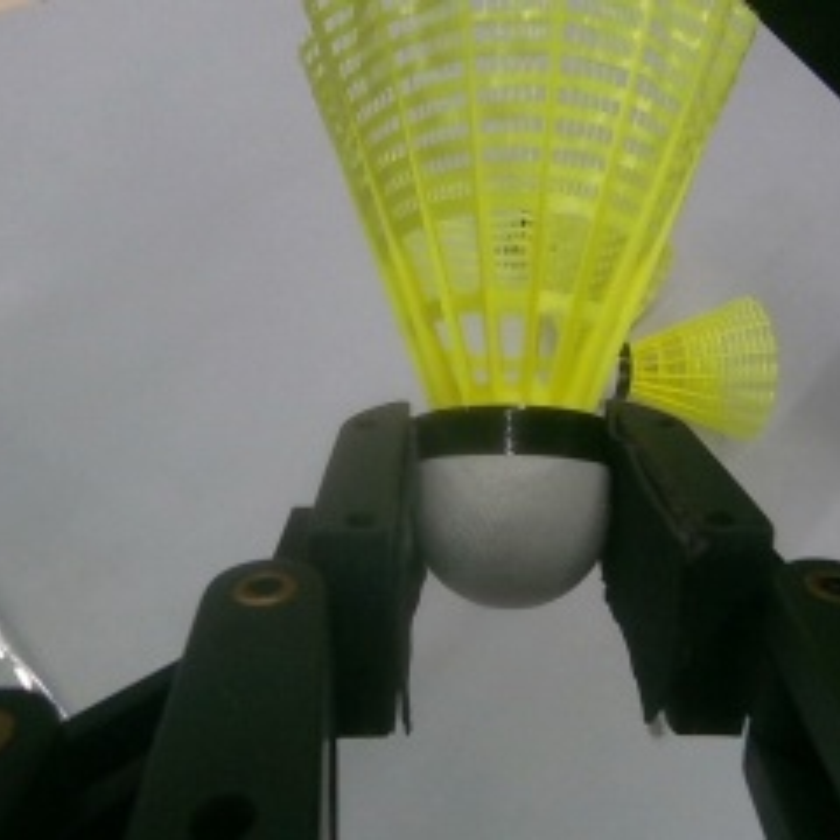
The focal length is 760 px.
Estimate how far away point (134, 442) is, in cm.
28.4
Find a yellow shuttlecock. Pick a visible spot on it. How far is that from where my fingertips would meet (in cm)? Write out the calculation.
Where the fingertips would meet: at (499, 470), depth ≈ 11.4 cm
Yellow shuttlecock: at (698, 369), depth ≈ 32.8 cm
Ahead = object depth - fingertip depth = 32.8 - 11.4 = 21.4 cm
Right of the fingertips ≈ 10.4 cm
Down from the fingertips ≈ -3.0 cm
Distance = sqrt(ahead^2 + right^2 + down^2) = sqrt(21.4^2 + 10.4^2 + (-3.0)^2) = 24.0 cm
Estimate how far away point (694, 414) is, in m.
0.335
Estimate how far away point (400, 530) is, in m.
0.079
